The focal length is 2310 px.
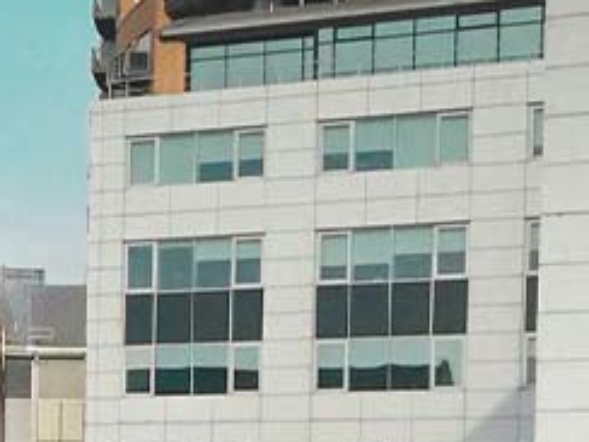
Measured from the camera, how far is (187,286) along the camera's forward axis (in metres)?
54.0

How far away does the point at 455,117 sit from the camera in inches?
2049

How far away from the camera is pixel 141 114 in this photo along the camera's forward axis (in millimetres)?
54604

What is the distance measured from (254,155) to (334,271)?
10.7ft

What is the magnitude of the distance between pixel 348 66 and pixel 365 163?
376 cm

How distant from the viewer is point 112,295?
54.9 metres

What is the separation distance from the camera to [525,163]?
168ft

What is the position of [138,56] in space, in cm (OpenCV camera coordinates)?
(-451, -482, 6850)

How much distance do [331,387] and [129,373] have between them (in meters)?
5.03

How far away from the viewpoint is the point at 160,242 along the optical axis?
54.4 meters

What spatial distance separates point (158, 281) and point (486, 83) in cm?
870

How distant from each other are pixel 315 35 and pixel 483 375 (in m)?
9.58

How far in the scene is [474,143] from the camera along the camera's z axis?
5167 centimetres

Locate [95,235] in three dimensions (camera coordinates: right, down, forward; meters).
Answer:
(-4.64, 0.33, 55.08)

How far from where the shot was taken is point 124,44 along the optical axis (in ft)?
237

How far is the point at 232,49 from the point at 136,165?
416 cm

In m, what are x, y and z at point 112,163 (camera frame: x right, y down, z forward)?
(-4.21, -1.37, 54.56)

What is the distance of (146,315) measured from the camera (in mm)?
54401
